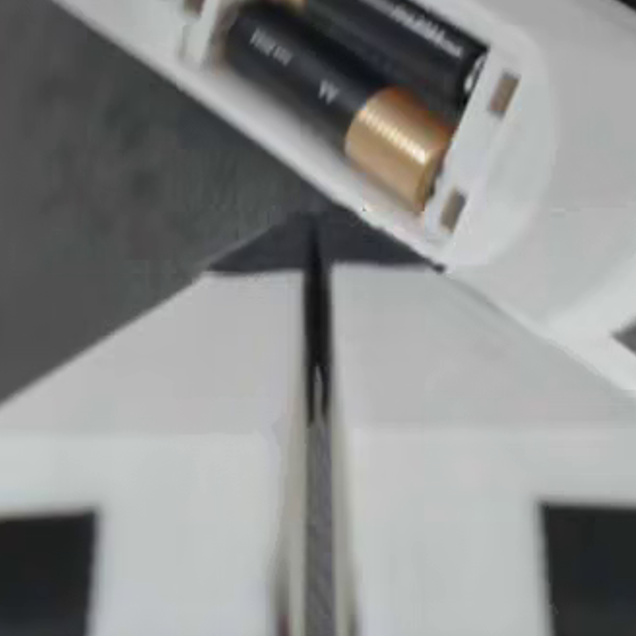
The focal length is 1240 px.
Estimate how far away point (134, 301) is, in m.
0.274
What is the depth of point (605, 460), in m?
0.065
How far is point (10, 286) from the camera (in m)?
0.306
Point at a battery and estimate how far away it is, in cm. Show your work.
Position in the image: (388, 134)
Endpoints: (318, 124), (365, 65)
Size in pixels = sqrt((365 - 318)**2 + (124 - 65)**2) = 75 px
Real size ~ 1.2 cm
Depth = focal length * real size / size in pixels = 1240 * 1.2 / 75 = 19.8 cm
